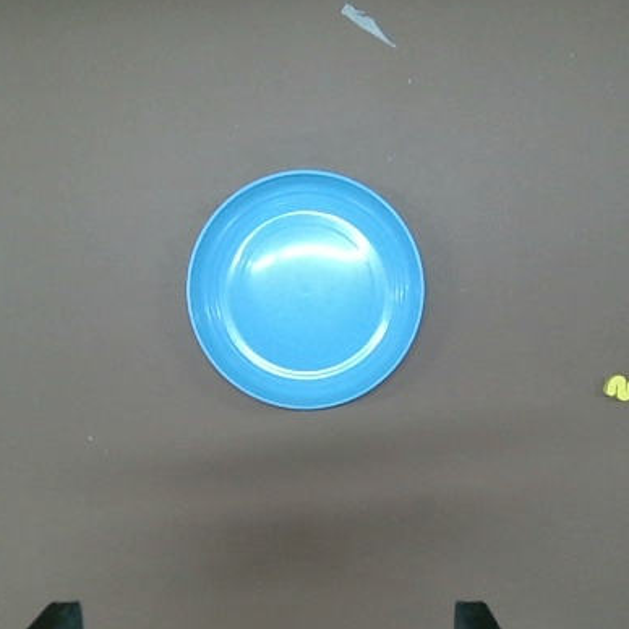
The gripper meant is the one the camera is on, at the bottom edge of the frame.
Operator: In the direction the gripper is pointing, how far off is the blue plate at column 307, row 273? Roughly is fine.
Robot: 39 centimeters.
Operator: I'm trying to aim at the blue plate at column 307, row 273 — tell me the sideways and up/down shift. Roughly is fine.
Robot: Right 1 centimeter, up 12 centimeters.
